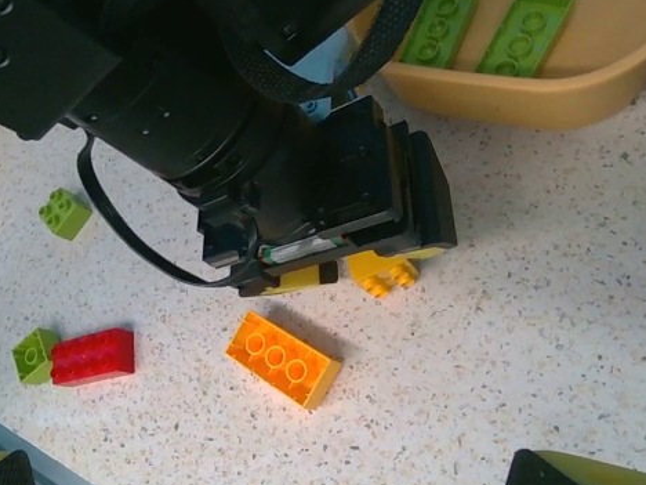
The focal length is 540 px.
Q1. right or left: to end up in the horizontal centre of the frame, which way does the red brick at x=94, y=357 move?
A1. right

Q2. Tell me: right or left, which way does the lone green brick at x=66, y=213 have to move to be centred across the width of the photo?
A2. right

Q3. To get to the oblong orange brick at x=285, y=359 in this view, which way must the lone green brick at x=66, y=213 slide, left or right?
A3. right

